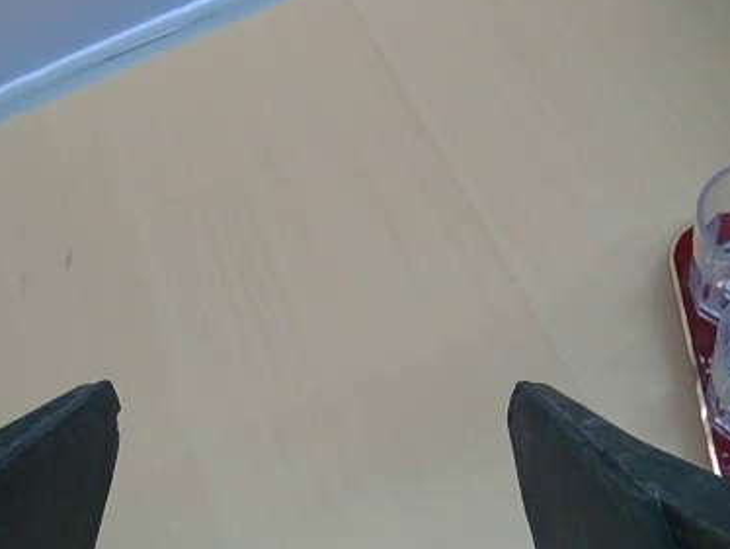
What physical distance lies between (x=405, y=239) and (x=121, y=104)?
0.256m

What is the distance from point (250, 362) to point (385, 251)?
0.340 feet

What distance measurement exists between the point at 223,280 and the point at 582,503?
0.381 m

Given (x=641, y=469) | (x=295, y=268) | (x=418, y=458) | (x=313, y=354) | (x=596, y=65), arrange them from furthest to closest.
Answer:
1. (x=596, y=65)
2. (x=295, y=268)
3. (x=313, y=354)
4. (x=418, y=458)
5. (x=641, y=469)

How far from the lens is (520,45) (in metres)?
0.526

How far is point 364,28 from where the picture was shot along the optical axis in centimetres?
56.3

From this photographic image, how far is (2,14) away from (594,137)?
1.449 feet

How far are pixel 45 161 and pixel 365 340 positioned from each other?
0.291 meters

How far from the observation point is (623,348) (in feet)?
1.316

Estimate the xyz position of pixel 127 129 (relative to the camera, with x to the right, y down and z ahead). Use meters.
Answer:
(-0.173, -0.105, 0.556)

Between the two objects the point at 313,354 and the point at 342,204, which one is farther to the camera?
the point at 342,204

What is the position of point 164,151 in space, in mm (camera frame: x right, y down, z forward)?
(-141, -86, 537)

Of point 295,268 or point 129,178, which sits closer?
point 295,268

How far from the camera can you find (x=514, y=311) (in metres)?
0.423

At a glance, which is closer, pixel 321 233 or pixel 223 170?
pixel 321 233

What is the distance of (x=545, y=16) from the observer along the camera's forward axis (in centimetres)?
53.6

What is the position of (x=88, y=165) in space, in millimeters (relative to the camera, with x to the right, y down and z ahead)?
(-198, -78, 544)

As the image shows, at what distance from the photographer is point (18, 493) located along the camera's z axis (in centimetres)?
10.4

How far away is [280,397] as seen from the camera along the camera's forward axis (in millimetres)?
422

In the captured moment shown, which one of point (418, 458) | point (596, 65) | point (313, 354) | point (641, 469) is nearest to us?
point (641, 469)

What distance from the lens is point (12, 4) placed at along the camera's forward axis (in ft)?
1.885

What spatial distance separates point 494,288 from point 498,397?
0.217 feet

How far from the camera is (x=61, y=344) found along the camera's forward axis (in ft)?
1.536
